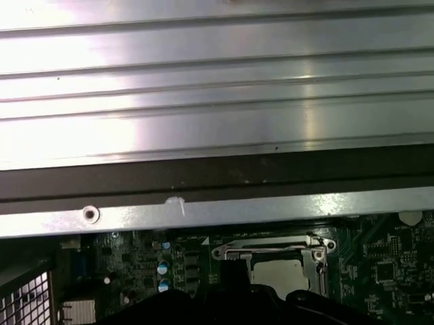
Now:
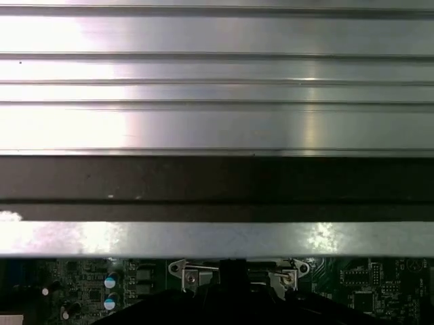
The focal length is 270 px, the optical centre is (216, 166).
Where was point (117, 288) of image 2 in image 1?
[168, 274]
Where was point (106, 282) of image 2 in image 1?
[159, 269]
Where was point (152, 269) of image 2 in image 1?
[197, 255]
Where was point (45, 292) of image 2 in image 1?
[107, 281]
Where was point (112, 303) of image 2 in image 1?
[166, 287]
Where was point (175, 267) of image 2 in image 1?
[217, 252]
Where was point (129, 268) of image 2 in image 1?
[177, 256]
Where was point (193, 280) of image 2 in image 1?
hidden
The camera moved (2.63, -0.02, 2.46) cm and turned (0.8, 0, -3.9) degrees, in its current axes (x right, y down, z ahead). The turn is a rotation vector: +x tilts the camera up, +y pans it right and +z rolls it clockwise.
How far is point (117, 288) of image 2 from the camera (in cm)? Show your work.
Same point in image 1: (168, 274)
Lens distortion: small
Corrected for the turn = (168, 274) rotated by (-0.8, 0, 3.9) degrees = (160, 275)
Parallax in x = 160 − 117 = 43 px
Pixels from centre = 160 − 216 = -56 px
Depth = (focal length × move right − pixels from centre × move ahead) / parallax = (270 × 2.63 − (-56) × 2.46) / 43 = (710.1 − (-137.76)) / 43 = 847.86 / 43 = 19.7 cm
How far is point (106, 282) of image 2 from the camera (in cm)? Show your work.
Same point in image 1: (159, 269)
Lens distortion: small
Corrected for the turn = (159, 269) rotated by (-0.8, 0, 3.9) degrees = (152, 269)
Parallax in x = 152 − 106 = 46 px
Pixels from centre = 152 − 216 = -64 px
Depth = (focal length × move right − pixels from centre × move ahead) / parallax = (270 × 2.63 − (-64) × 2.46) / 46 = (710.1 − (-157.44)) / 46 = 867.54 / 46 = 18.9 cm
